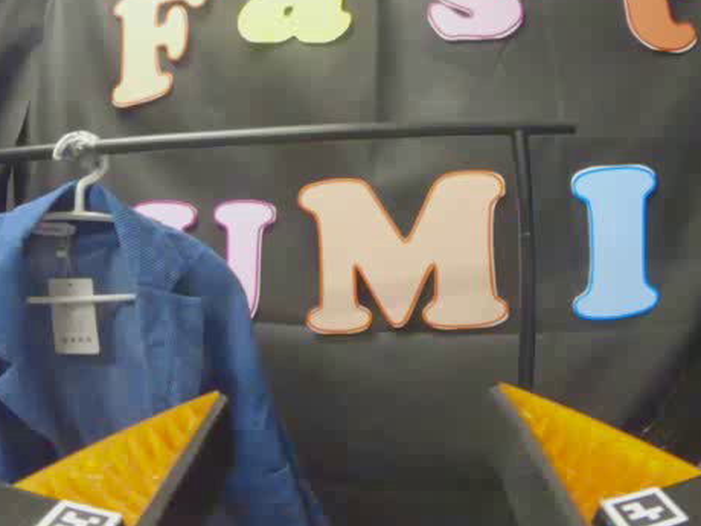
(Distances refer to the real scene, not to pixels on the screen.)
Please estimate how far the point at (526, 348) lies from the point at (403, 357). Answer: 37.7 centimeters
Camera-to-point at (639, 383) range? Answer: 76.3 centimeters
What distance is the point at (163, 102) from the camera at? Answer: 91.1 centimeters
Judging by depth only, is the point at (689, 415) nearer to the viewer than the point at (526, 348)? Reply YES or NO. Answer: NO
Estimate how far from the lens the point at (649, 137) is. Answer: 72.4 centimeters
